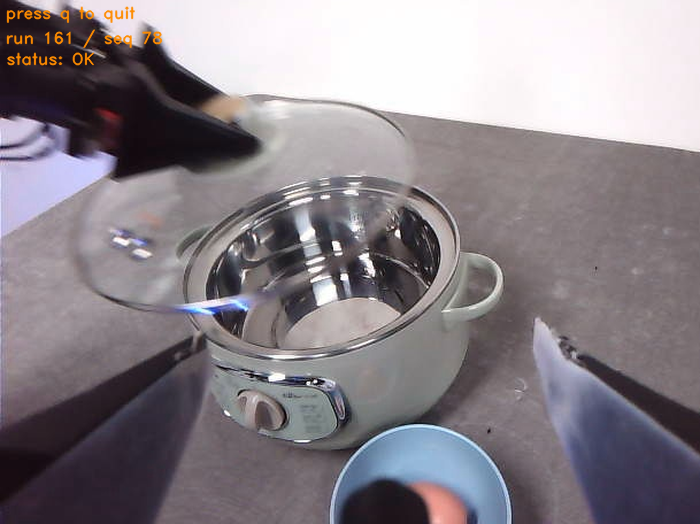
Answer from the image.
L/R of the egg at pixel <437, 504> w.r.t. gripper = Right
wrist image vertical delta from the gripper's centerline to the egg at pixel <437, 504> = Down by 10 inches
